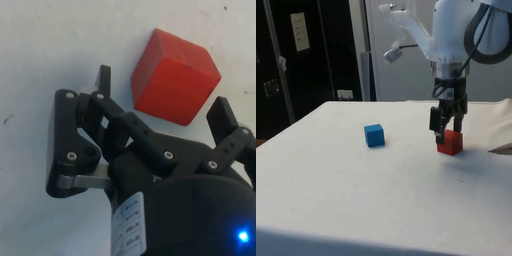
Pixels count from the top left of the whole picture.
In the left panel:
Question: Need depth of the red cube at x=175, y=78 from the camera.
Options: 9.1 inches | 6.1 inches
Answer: 9.1 inches

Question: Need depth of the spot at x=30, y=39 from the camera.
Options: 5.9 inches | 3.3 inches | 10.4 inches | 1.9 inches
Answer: 10.4 inches

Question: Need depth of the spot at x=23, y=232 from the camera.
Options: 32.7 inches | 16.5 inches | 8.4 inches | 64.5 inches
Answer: 16.5 inches

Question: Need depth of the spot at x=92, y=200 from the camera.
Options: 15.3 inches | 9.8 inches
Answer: 15.3 inches

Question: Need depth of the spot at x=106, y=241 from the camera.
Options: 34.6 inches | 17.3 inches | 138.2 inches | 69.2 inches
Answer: 17.3 inches

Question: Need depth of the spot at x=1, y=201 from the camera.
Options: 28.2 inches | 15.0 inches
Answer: 15.0 inches

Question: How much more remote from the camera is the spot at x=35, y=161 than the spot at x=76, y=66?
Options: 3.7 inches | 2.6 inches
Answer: 2.6 inches

